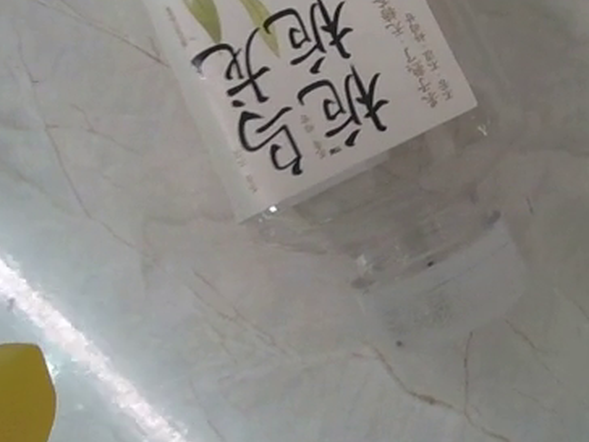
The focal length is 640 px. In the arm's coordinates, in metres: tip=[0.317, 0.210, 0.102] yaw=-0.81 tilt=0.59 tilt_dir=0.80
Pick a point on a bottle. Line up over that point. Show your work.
Bottle: at (338, 75)
Where the gripper would land: (369, 319)
Gap right in the image ≈ -0.006 m
Gap up in the image ≈ 0.053 m
Image right, in the arm's axes = (cos(yaw), sin(yaw)) = (cos(-0.81), sin(-0.81)) = (0.689, -0.724)
Image up, in the arm's axes = (-sin(yaw), cos(yaw)) = (0.724, 0.689)
Move = gap right * image right + gap up * image up = -0.006 * (0.689, -0.724) + 0.053 * (0.724, 0.689) = (0.034, 0.041) m
Target = tip + move = (0.317, 0.210) + (0.034, 0.041) = (0.351, 0.251) m
Length of the move = sqrt(0.034^2 + 0.041^2) = 0.053 m
Lined up to begin with (within 0.02 m)? 0.053 >= 0.02, so no
